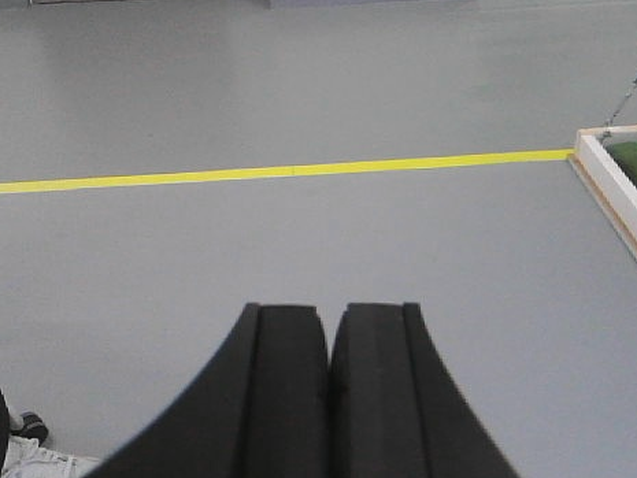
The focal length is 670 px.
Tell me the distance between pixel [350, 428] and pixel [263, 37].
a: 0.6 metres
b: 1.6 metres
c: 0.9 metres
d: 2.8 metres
d
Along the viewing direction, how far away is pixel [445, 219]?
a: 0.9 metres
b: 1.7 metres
b
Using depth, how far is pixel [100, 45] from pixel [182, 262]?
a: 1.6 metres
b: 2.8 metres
a
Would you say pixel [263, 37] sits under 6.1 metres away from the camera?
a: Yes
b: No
a
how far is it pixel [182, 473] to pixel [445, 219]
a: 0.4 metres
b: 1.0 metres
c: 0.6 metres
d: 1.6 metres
d
